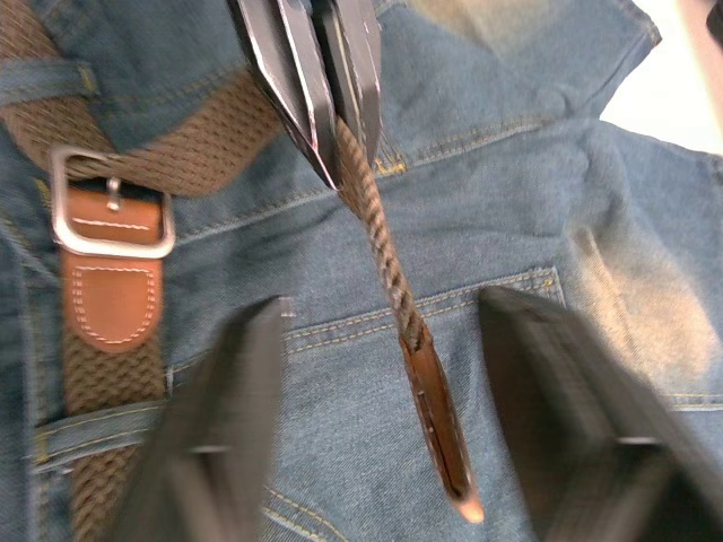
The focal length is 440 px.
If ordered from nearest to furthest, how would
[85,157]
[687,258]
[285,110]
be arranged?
[285,110] < [85,157] < [687,258]

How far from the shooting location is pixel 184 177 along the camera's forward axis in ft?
0.585

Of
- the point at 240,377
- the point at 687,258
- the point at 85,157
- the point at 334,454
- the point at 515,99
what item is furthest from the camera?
the point at 687,258

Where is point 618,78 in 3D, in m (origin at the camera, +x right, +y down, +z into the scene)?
(0.205, -0.148, 0.347)

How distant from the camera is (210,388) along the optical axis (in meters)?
0.066

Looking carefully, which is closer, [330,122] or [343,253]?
[330,122]

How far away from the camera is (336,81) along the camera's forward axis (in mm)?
122

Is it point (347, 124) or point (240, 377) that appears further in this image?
point (347, 124)

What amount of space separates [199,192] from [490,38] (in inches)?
9.30

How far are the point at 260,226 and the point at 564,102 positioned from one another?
0.718ft

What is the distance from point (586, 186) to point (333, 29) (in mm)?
212

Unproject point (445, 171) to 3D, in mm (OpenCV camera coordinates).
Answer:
(47, -52, 244)

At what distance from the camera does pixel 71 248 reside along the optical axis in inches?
6.00

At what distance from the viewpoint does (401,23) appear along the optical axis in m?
0.266

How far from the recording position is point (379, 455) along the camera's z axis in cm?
21.1

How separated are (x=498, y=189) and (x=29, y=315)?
0.747ft

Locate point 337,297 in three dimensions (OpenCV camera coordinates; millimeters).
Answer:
(-11, 16, 215)

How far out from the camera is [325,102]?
0.401 feet

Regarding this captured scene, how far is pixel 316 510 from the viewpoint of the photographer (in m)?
0.194

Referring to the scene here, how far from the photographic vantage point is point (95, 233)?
16.1 cm

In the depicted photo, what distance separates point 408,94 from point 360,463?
19.9cm

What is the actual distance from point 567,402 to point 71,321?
6.27 inches

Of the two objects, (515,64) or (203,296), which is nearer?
(203,296)
